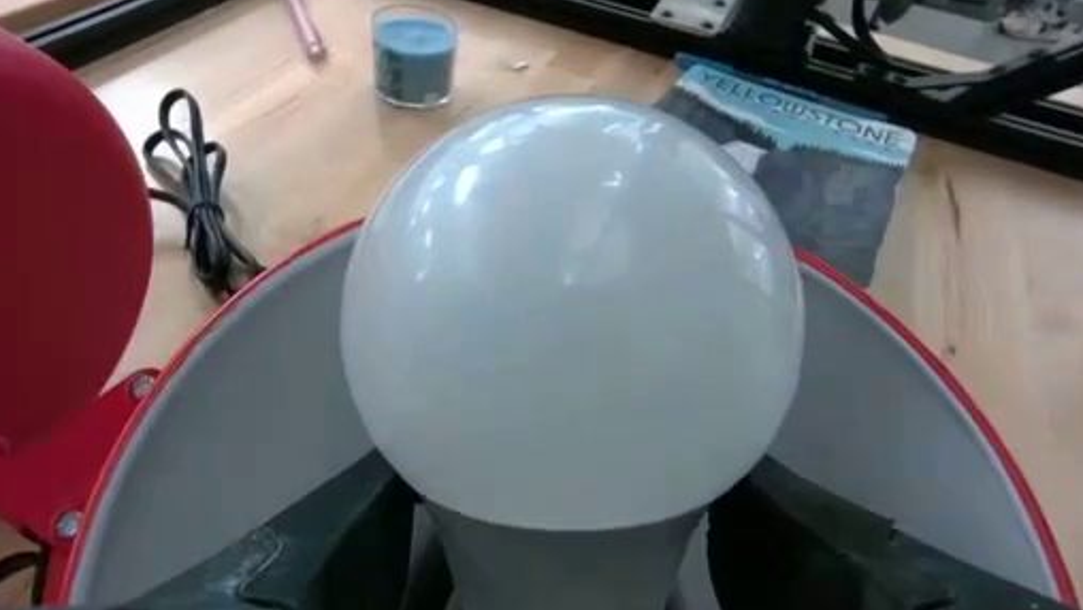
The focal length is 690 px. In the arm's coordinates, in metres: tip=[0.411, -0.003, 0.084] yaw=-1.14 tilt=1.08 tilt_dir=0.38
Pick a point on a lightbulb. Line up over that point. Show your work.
Lightbulb: pixel (572, 331)
Going straight down, the gripper lands at: (563, 475)
Error right in the picture ≈ -0.008 m
Error up in the picture ≈ -0.014 m, after correcting for the viewing angle (in raw pixels, the point is above the landing spot)
Picture right, in the arm's axes = (cos(yaw), sin(yaw)) = (cos(-1.14), sin(-1.14)) = (0.418, -0.909)
Picture up, in the arm's axes = (-sin(yaw), cos(yaw)) = (0.909, 0.418)
Move = error right × picture right + error up × picture up = -0.008 × (0.418, -0.909) + (-0.014) × (0.909, 0.418) = (-0.016, 0.001) m
New position = tip + move = (0.411, -0.003) + (-0.016, 0.001) = (0.395, -0.002) m
Distance to move = √((-0.016)² + 0.001²) = 0.016 m
Lined up before moving (within 0.02 m)? 0.016 < 0.02, so yes
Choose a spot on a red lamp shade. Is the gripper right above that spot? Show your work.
Red lamp shade: pixel (881, 412)
Going straight down, the gripper lands at: (563, 475)
Error right in the picture ≈ 0.055 m
Error up in the picture ≈ 0.011 m
Picture right, in the arm's axes = (cos(yaw), sin(yaw)) = (cos(-1.14), sin(-1.14)) = (0.418, -0.909)
Picture up, in the arm's axes = (-sin(yaw), cos(yaw)) = (0.909, 0.418)
Move = error right × picture right + error up × picture up = 0.055 × (0.418, -0.909) + 0.011 × (0.909, 0.418) = (0.033, -0.045) m
New position = tip + move = (0.411, -0.003) + (0.033, -0.045) = (0.444, -0.048) m
Distance to move = √(0.033² + (-0.045)²) = 0.056 m
Lined up (within 0.02 m)? 0.056 ≥ 0.02, so no
